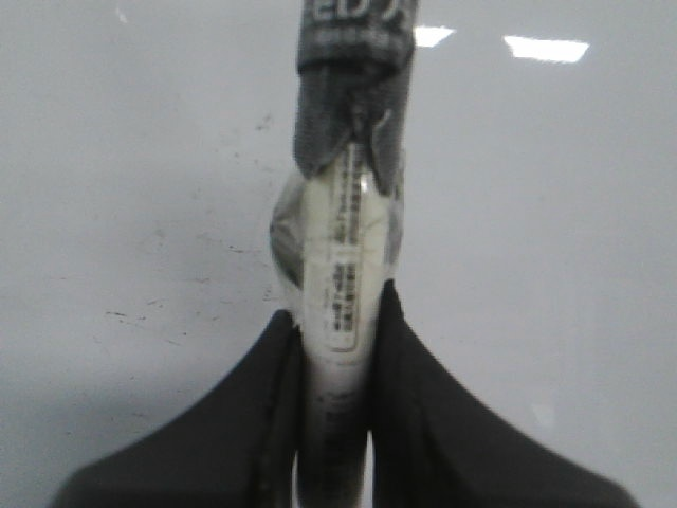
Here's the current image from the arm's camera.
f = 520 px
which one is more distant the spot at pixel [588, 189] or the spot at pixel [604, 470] spot at pixel [604, 470]
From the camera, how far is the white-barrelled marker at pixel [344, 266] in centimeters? 9.8
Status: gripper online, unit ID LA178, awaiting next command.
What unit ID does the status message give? The unit ID given is LA178.
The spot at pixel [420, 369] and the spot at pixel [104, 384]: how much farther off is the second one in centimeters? 12.9
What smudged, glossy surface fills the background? A whiteboard
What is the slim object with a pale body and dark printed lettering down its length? A marker pen
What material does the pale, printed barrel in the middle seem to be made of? Plastic
